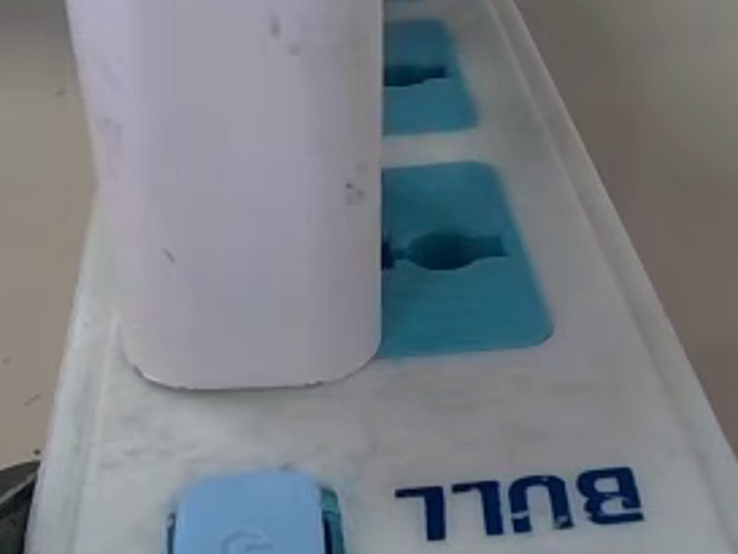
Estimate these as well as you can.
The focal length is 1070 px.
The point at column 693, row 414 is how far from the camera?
About 0.086 m.
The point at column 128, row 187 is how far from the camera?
About 0.080 m.
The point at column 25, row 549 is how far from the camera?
About 0.077 m.
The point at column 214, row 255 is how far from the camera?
About 0.082 m.
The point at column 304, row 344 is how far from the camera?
About 0.087 m.
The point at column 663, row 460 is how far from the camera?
About 0.081 m.
